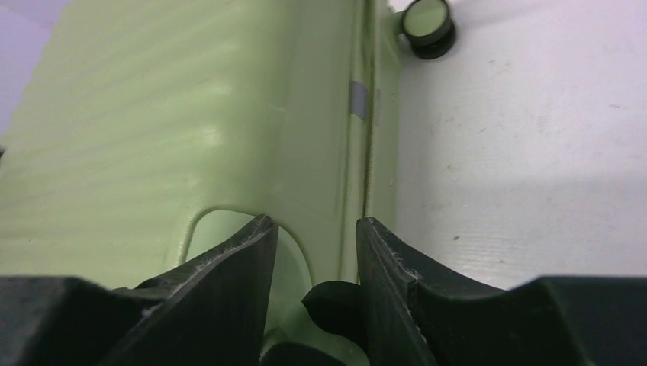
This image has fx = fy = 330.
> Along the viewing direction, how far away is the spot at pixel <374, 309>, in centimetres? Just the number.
10.0
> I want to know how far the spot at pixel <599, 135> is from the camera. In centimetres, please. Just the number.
28.6
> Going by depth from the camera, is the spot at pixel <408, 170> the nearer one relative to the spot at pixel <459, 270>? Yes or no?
no
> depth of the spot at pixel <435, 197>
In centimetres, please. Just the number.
34.4
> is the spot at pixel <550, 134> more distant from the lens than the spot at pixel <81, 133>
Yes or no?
yes
